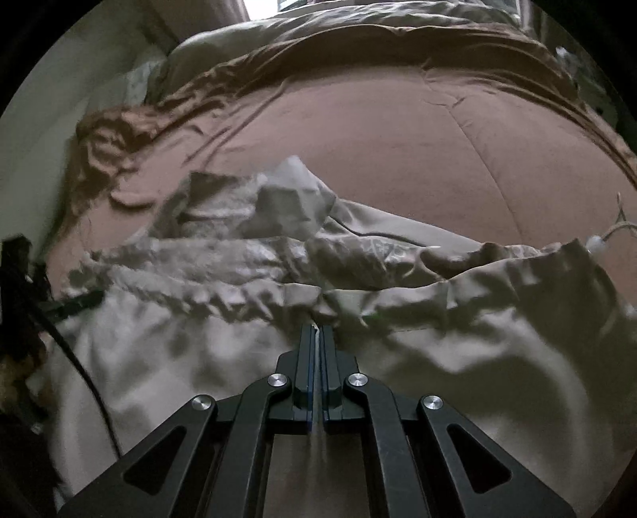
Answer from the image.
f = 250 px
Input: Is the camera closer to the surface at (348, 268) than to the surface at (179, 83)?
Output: yes
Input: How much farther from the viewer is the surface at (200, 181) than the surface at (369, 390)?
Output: 0.124m
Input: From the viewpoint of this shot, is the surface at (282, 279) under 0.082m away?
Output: no
